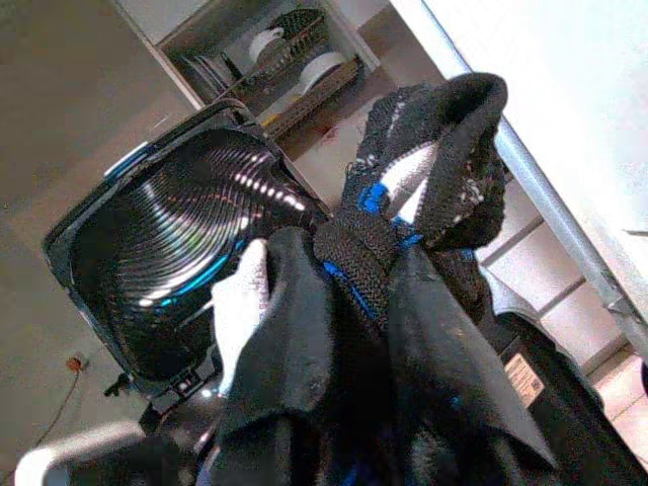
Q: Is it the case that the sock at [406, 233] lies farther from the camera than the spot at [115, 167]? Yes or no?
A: No
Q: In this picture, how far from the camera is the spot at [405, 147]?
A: 10.2cm
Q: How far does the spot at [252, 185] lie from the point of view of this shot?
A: 77.8cm
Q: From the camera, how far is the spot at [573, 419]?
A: 42.2cm
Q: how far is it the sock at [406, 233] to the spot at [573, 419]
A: 45.0cm
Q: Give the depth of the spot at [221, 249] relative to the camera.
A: 78.2cm
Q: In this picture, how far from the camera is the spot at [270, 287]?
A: 8.6cm
